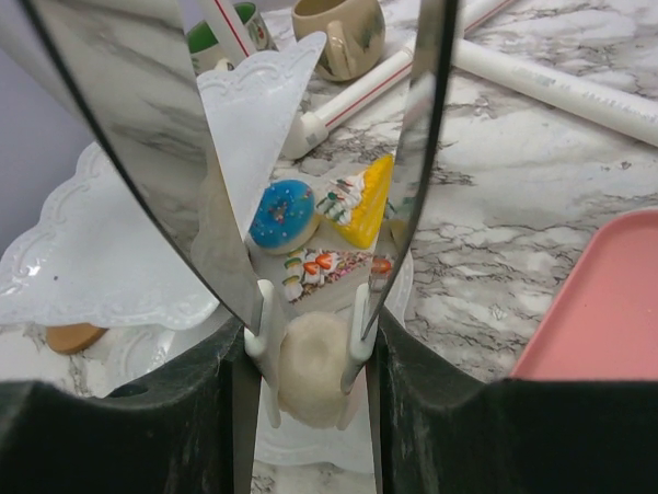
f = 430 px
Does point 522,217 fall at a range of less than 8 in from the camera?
No

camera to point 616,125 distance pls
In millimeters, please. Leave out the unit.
303

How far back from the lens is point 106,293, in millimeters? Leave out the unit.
212

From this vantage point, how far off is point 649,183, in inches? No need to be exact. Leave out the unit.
11

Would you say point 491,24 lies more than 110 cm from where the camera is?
No

